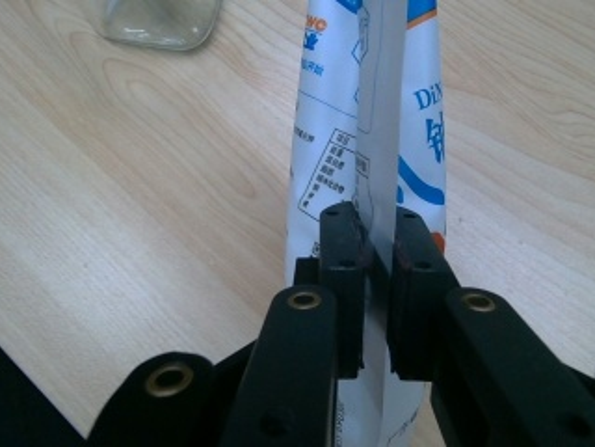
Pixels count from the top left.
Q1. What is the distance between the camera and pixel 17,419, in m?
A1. 0.24 m.

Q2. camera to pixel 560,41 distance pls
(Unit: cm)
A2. 23 cm.

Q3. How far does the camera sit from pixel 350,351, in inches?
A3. 3 in.

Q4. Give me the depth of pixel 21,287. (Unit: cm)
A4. 21 cm.

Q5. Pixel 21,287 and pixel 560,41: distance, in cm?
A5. 33 cm.

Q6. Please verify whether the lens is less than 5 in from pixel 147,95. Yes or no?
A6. No.

